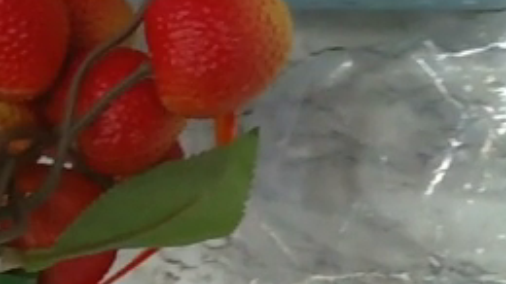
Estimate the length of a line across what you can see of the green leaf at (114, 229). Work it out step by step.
True span ≈ 6.3 cm
Edges: (26, 263), (252, 178)
Span in the image = √((252 − 26)² + (263 − 178)²) = 241 px
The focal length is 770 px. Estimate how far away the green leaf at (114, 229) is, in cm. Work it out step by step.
Distance from the camera = focal length × true span ÷ span in the image = 770 × 6.3 ÷ 241 = 20.1 cm
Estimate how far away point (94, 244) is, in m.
0.19
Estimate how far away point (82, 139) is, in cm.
20.6
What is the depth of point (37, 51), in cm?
19.4
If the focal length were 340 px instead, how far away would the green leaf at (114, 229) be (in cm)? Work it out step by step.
Distance from the camera = focal length × true span ÷ span in the image = 340 × 6.3 ÷ 241 = 8.9 cm
